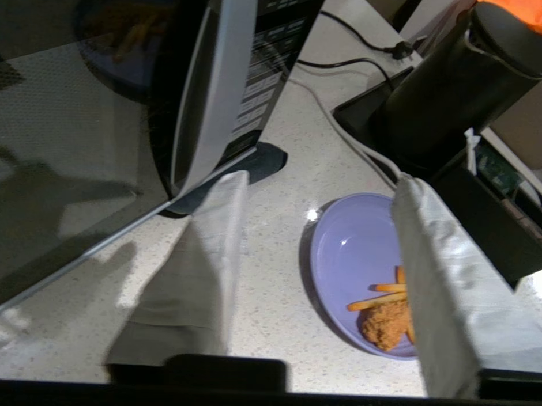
1. How much distance separates the camera from the curved handle seen at 209,94 (inches)? Format: JSON
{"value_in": 8.3}
2. I want to know how far the spot at 299,211 is from the camera. (Unit: inches) Format: JSON
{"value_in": 16.9}
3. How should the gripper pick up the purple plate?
Grip it by the rim and keep it level so the food doesn't slide off.
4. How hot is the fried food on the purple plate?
I can't tell its temperature from a photo.
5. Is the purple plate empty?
No, there's food on it.
6. From where this photo was taken, how far away is the spot at 330,357 (inches)? Format: JSON
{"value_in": 14.1}
7. Camera-to-spot at 301,308 range (inches)? Format: JSON
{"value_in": 14.8}
